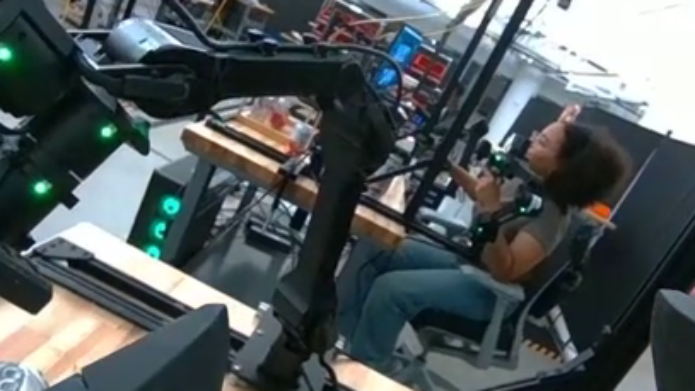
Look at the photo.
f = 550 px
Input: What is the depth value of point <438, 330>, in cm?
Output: 192.5 centimeters
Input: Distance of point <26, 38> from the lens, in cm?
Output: 35.7 centimeters
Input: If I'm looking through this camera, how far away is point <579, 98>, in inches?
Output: 190.8 inches
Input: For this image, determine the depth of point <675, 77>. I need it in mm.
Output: 4462 millimeters
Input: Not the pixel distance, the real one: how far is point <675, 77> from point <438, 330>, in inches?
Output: 146.4 inches
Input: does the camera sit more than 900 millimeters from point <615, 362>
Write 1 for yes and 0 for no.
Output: 0
